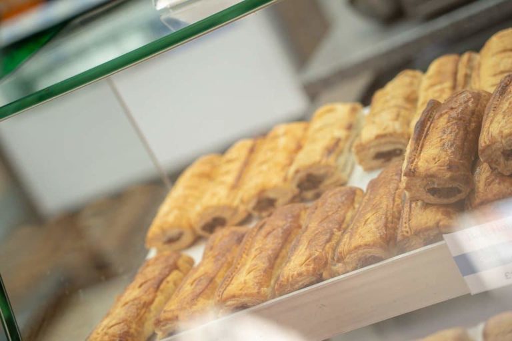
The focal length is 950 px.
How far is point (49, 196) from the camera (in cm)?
122.0
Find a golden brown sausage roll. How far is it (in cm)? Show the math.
Position in the image: (445, 148)
Opposite edges: (425, 200), (467, 90)
Size in pixels = sqrt((467 - 425)^2 + (200 - 90)^2) = 118 px
True size ≈ 10.5 cm
Distance from the camera = focal length * true size / size in pixels = 950 * 10.5 / 118 = 84.5 cm
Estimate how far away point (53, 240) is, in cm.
119.0
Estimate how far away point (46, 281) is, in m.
1.13
